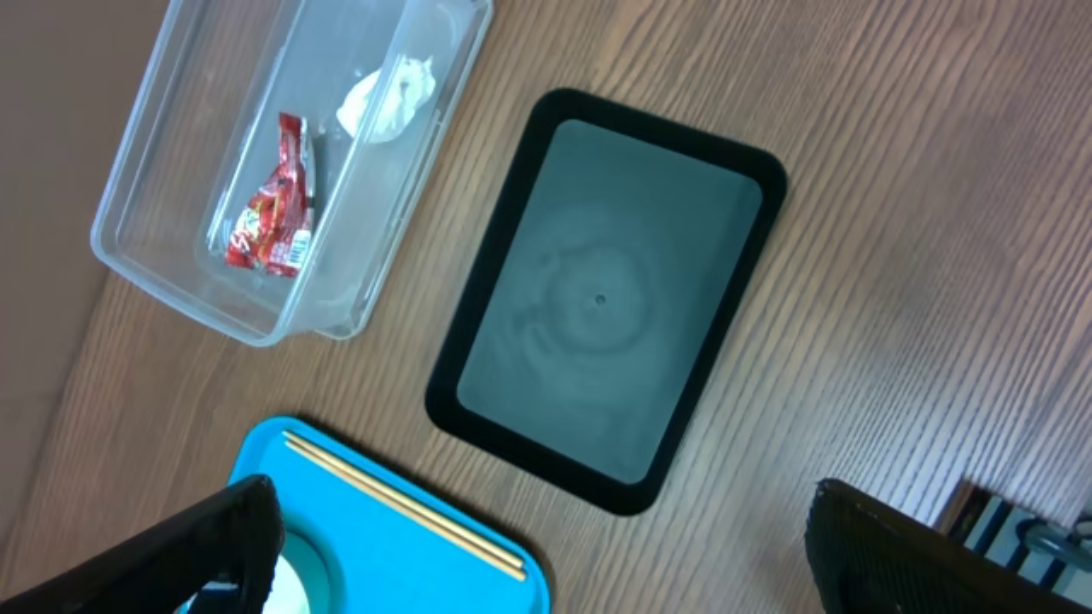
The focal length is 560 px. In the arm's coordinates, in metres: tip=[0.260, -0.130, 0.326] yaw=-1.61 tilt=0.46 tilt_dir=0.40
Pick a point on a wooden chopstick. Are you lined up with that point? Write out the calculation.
Wooden chopstick: at (412, 509)
Where the gripper would land: (635, 345)
Offset right in the image ≈ -0.184 m
Offset up in the image ≈ -0.141 m
Image right, in the arm's axes = (cos(yaw), sin(yaw)) = (cos(-1.61), sin(-1.61)) = (-0.039, -0.999)
Image up, in the arm's axes = (-sin(yaw), cos(yaw)) = (0.999, -0.039)
Move = offset right * image right + offset up * image up = -0.184 * (-0.039, -0.999) + (-0.141) * (0.999, -0.039) = (-0.134, 0.189) m
Goal = tip + move = (0.260, -0.130) + (-0.134, 0.189) = (0.126, 0.059) m
Length of the move = sqrt((-0.134)^2 + 0.189^2) = 0.232 m
Lined up (within 0.02 m)? 0.232 >= 0.02, so no
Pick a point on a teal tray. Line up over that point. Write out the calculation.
Teal tray: at (400, 570)
Where the gripper would land: (635, 345)
Offset right in the image ≈ -0.197 m
Offset up in the image ≈ -0.197 m
Image right, in the arm's axes = (cos(yaw), sin(yaw)) = (cos(-1.61), sin(-1.61)) = (-0.039, -0.999)
Image up, in the arm's axes = (-sin(yaw), cos(yaw)) = (0.999, -0.039)
Move = offset right * image right + offset up * image up = -0.197 * (-0.039, -0.999) + (-0.197) * (0.999, -0.039) = (-0.189, 0.204) m
Goal = tip + move = (0.260, -0.130) + (-0.189, 0.204) = (0.071, 0.074) m
Length of the move = sqrt((-0.189)^2 + 0.204^2) = 0.278 m
Lined up to begin with (within 0.02 m)? 0.278 >= 0.02, so no
